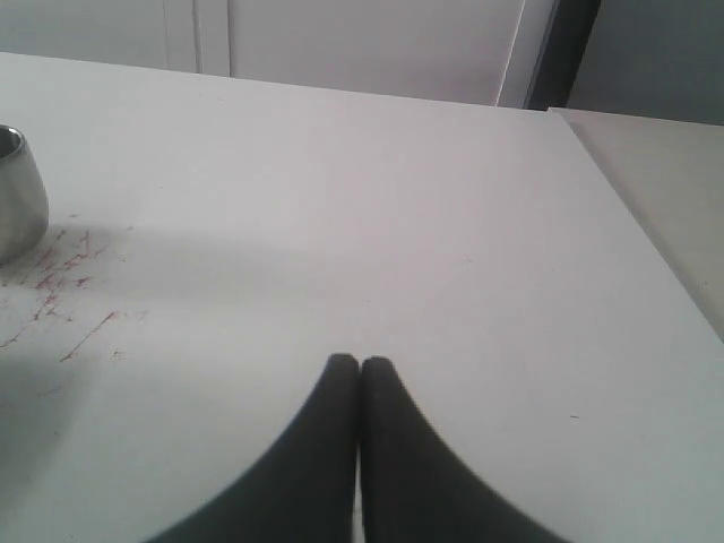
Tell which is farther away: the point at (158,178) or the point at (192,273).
the point at (158,178)
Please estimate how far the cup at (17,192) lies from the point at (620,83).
42.1 inches
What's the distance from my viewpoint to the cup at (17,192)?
14.4 inches
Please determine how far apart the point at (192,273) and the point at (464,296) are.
7.9 inches
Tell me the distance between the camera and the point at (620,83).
43.1 inches
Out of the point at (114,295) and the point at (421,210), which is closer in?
the point at (114,295)
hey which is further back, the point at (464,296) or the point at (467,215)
the point at (467,215)
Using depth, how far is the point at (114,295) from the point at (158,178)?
6.5 inches
